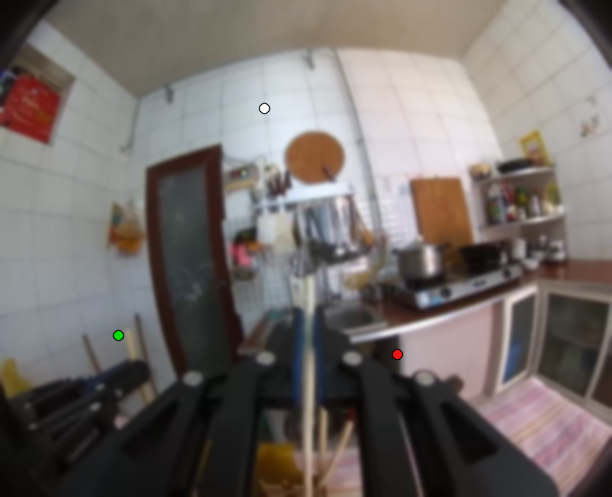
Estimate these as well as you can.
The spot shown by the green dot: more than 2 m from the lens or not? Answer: Nope.
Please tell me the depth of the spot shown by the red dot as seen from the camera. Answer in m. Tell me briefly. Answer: 0.83 m from the camera.
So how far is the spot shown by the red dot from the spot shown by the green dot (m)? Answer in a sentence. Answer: My estimate is 1.71 m.
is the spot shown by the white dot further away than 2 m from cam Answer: Nope.
